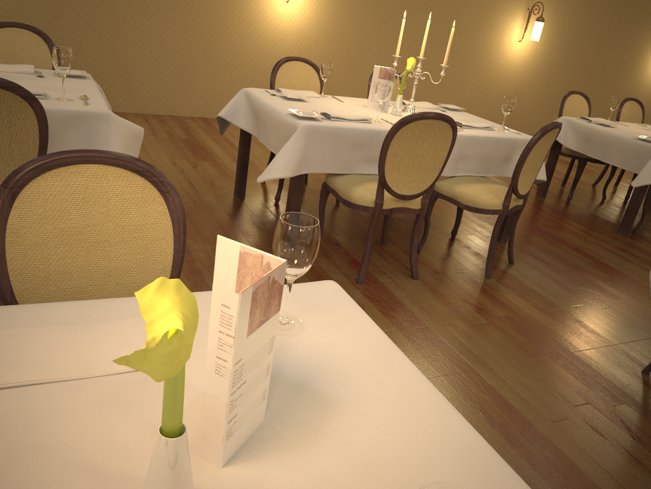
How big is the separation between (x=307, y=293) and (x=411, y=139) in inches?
67.2

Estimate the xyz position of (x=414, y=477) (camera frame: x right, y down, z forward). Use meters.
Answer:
(0.13, 0.33, 0.81)

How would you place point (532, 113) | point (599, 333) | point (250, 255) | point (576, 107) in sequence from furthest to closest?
point (532, 113) → point (576, 107) → point (599, 333) → point (250, 255)

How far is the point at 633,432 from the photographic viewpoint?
2234 mm

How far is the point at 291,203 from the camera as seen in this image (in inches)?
123

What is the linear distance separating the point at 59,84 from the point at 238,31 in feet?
11.1

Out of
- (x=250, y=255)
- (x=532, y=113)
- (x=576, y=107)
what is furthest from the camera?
(x=532, y=113)

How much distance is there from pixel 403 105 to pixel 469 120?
493 mm

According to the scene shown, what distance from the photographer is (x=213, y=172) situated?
4.43 m

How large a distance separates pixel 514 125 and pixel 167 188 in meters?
7.59

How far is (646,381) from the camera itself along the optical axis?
103 inches

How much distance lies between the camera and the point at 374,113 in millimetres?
3622

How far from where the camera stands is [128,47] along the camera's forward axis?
554 centimetres

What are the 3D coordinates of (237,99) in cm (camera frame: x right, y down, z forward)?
(-57, -94, 365)

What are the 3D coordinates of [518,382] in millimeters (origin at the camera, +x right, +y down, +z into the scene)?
(831, 593, 2429)

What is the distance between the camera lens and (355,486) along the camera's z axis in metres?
0.78

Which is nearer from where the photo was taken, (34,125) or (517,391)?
(34,125)

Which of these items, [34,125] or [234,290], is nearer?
[234,290]

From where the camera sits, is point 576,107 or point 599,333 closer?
point 599,333

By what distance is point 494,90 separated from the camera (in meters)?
7.70

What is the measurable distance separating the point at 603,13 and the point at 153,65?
6251 mm

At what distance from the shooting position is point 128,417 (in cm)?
83

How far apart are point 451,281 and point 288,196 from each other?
41.7 inches
